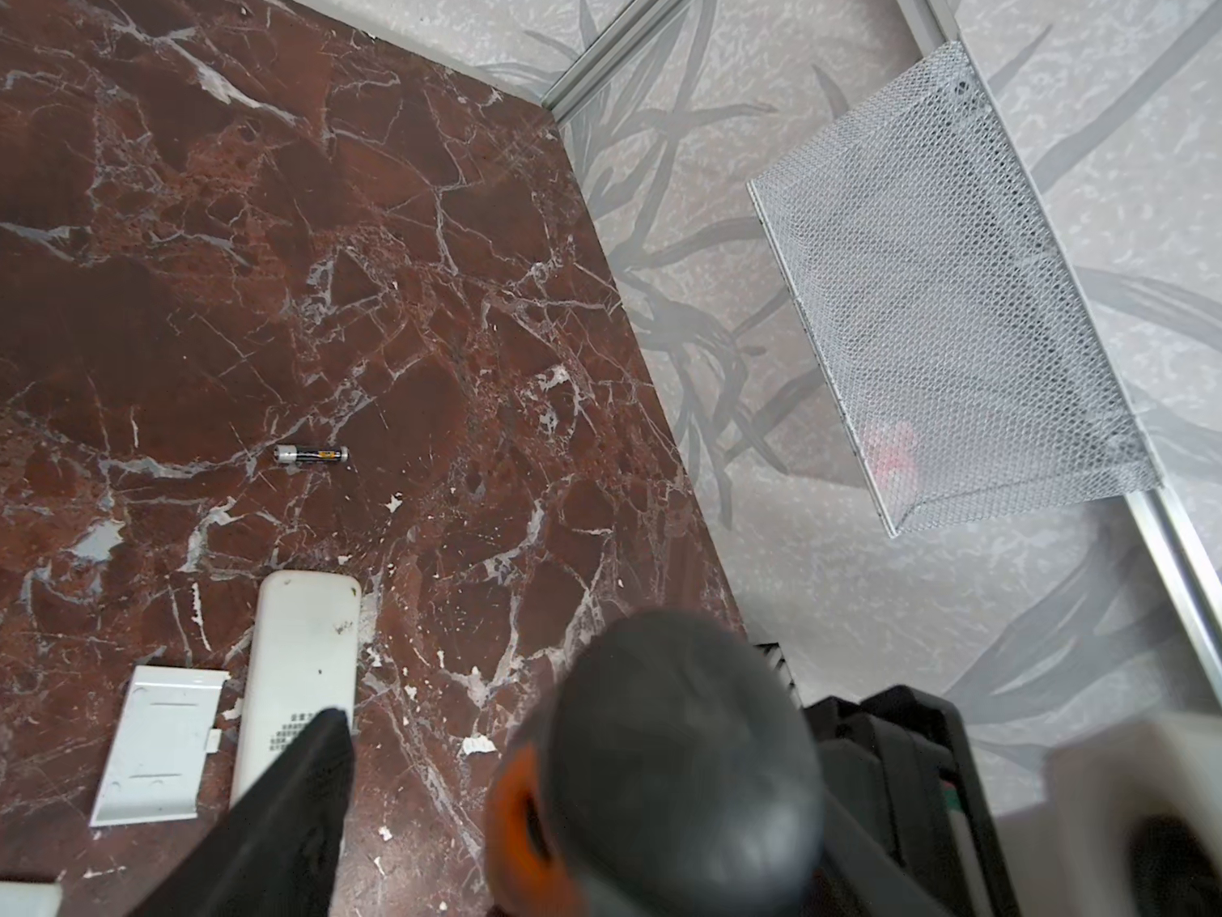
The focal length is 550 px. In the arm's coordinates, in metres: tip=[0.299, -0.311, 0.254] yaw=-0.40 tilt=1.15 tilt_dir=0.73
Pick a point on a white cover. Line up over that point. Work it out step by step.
White cover: pixel (161, 745)
Going straight down, the gripper lands at: (158, 755)
Gap right in the image ≈ 0.001 m
Gap up in the image ≈ 0.004 m
Image right, in the arm's axes = (cos(yaw), sin(yaw)) = (cos(-0.40), sin(-0.40)) = (0.921, -0.389)
Image up, in the arm's axes = (-sin(yaw), cos(yaw)) = (0.389, 0.921)
Move = gap right * image right + gap up * image up = 0.001 * (0.921, -0.389) + 0.004 * (0.389, 0.921) = (0.002, 0.003) m
New position = tip + move = (0.299, -0.311) + (0.002, 0.003) = (0.301, -0.308) m
Length of the move = sqrt(0.002^2 + 0.003^2) = 0.004 m
Already lined up (within 0.02 m)? 0.004 < 0.02, so yes
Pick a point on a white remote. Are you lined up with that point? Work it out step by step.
White remote: pixel (305, 660)
Going straight down, the gripper lands at: (158, 755)
Gap right in the image ≈ 0.053 m
Gap up in the image ≈ 0.040 m
Image right, in the arm's axes = (cos(yaw), sin(yaw)) = (cos(-0.40), sin(-0.40)) = (0.921, -0.389)
Image up, in the arm's axes = (-sin(yaw), cos(yaw)) = (0.389, 0.921)
Move = gap right * image right + gap up * image up = 0.053 * (0.921, -0.389) + 0.040 * (0.389, 0.921) = (0.064, 0.016) m
New position = tip + move = (0.299, -0.311) + (0.064, 0.016) = (0.363, -0.295) m
Length of the move = sqrt(0.064^2 + 0.016^2) = 0.066 m
Lined up (within 0.02 m)? 0.066 >= 0.02, so no
